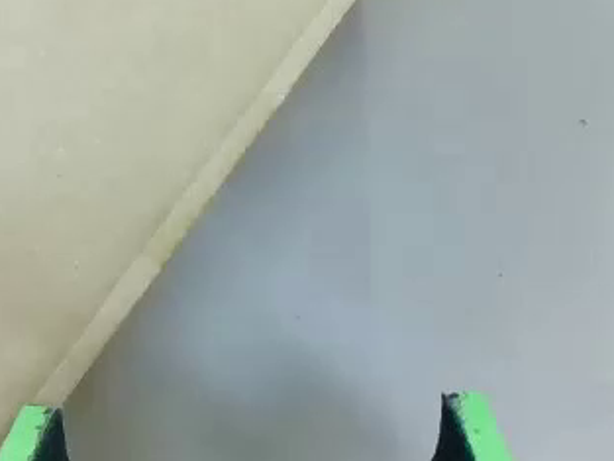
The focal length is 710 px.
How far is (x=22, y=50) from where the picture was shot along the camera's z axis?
134 mm

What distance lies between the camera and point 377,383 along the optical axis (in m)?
0.27

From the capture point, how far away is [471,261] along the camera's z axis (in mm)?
287

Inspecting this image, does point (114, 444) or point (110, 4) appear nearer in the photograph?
point (110, 4)

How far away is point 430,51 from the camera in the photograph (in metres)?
0.29

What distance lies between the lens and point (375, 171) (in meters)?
0.28

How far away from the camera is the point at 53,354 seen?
15.0 centimetres

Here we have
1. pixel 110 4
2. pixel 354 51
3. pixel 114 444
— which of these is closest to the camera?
pixel 110 4

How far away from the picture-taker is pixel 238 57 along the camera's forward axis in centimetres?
16.6

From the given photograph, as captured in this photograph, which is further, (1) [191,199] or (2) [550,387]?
(2) [550,387]

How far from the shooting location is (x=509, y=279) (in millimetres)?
290

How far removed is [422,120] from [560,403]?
134 millimetres

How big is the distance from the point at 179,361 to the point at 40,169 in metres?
0.13

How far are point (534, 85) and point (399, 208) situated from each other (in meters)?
0.09

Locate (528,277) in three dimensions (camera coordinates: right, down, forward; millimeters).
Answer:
(94, 20, 293)

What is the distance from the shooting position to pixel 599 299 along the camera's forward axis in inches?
11.82

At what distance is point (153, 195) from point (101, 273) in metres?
0.02

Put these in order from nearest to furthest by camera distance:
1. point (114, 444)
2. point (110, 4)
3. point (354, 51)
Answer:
point (110, 4) < point (114, 444) < point (354, 51)

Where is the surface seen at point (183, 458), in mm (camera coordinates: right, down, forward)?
(-44, 84, 251)

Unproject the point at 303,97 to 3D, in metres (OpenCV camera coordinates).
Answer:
(-0.001, -0.053, 0.279)

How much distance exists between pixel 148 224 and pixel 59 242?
0.02 meters

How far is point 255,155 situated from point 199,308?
0.204 ft
